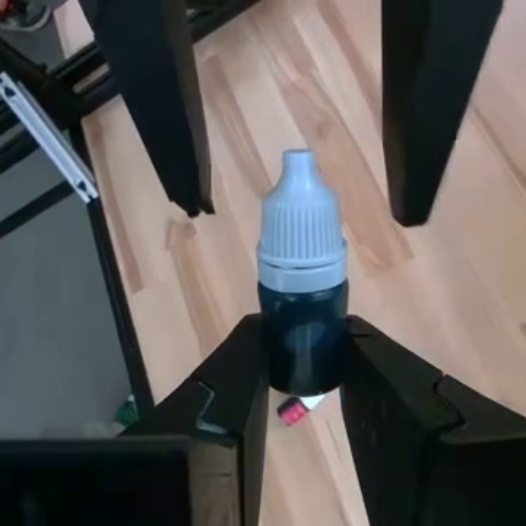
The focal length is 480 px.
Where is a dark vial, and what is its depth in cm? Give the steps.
Location: (303, 316)
Edges: (264, 340), (346, 338)
Size in pixels = √((346 - 264)² + (340 - 338)²) = 82 px
True size ≈ 1.6 cm
Depth = focal length · true size / size in pixels = 480 · 1.6 / 82 = 9.4 cm
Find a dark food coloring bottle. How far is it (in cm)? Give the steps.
Location: (303, 246)
Edges: (298, 150), (306, 394)
Size in pixels = √((306 - 298)² + (394 - 150)²) = 244 px
True size ≈ 4.7 cm
Depth = focal length · true size / size in pixels = 480 · 4.7 / 244 = 9.2 cm
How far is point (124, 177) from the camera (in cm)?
52.8
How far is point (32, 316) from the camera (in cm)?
164.5
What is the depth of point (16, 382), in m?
1.605
